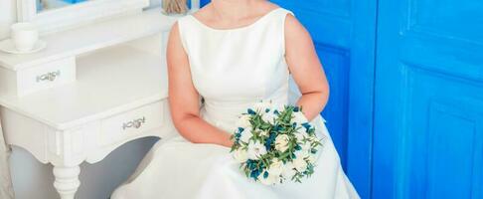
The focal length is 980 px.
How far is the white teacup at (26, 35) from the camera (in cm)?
293.8
